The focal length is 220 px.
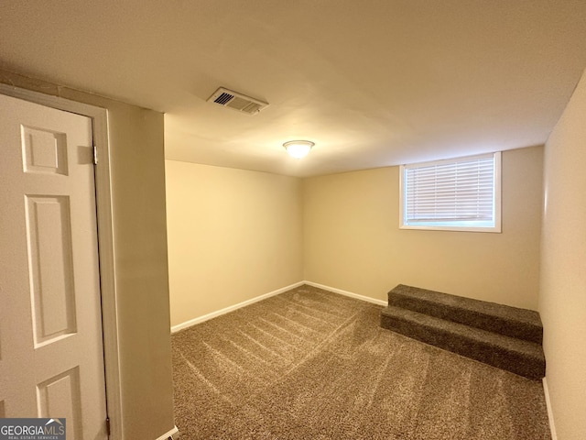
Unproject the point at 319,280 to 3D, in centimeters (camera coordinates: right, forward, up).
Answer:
(53, 455, -122)

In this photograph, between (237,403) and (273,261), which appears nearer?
(237,403)

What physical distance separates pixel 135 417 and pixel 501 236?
385 cm

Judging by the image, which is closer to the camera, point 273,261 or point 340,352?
point 340,352

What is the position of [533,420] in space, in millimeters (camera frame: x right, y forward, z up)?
(1718, 1604, -1430)

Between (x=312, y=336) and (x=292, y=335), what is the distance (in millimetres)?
254

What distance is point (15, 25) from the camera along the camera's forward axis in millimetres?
766

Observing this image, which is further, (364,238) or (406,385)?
(364,238)

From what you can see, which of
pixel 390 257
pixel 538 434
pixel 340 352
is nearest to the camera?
pixel 538 434

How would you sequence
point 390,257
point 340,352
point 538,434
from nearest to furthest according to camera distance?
1. point 538,434
2. point 340,352
3. point 390,257

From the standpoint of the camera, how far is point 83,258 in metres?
1.21

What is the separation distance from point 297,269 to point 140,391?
3404 mm

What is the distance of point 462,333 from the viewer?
2.41m

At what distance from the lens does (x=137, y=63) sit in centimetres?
100

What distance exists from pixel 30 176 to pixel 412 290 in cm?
384

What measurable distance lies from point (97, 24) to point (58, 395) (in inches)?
66.2

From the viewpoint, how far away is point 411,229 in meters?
3.36

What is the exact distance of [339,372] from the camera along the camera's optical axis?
7.02 feet

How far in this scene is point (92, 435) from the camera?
4.08 feet

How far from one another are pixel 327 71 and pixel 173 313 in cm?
319

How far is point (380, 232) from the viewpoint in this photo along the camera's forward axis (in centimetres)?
368

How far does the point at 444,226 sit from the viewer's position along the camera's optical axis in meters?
3.10

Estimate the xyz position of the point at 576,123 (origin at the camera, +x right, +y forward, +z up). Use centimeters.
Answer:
(157, 125, 54)
